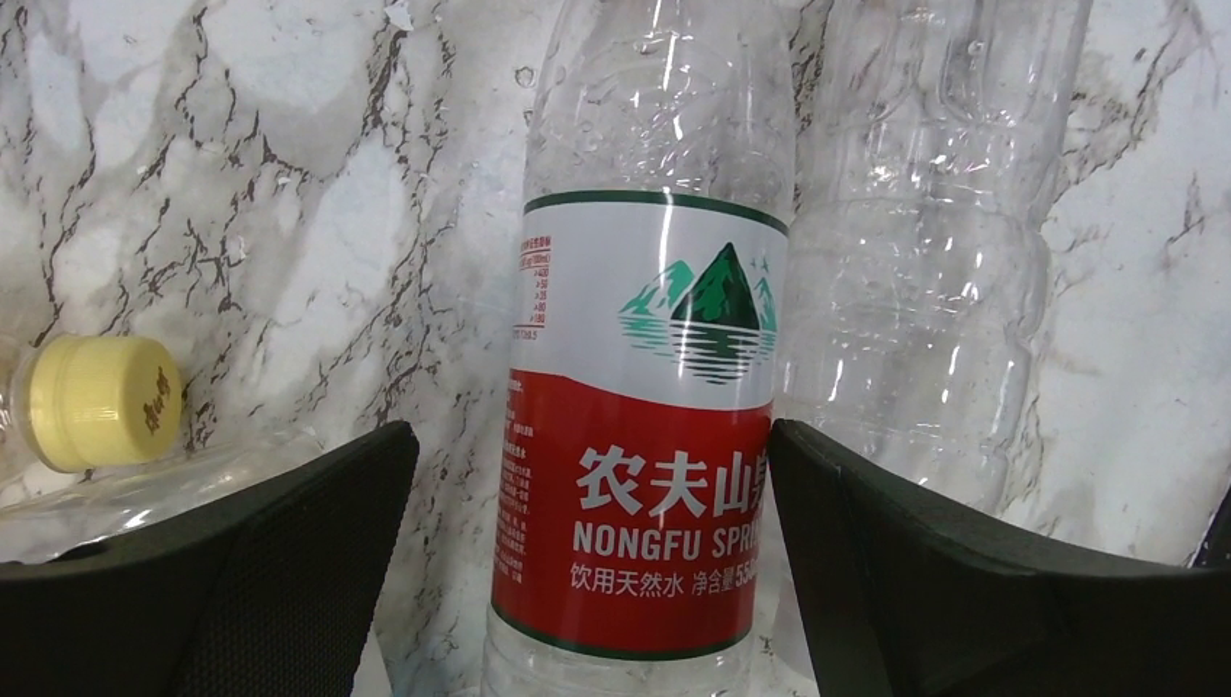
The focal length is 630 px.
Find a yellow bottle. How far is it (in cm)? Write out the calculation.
Position in the image: (92, 398)
Opposite edges: (91, 337), (91, 468)
Size in pixels = 468 - 337 = 131 px
True size ≈ 2.9 cm
Depth = focal length * true size / size in pixels = 630 * 2.9 / 131 = 13.9 cm
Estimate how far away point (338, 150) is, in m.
0.172
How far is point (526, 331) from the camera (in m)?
0.135
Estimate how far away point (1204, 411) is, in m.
0.216
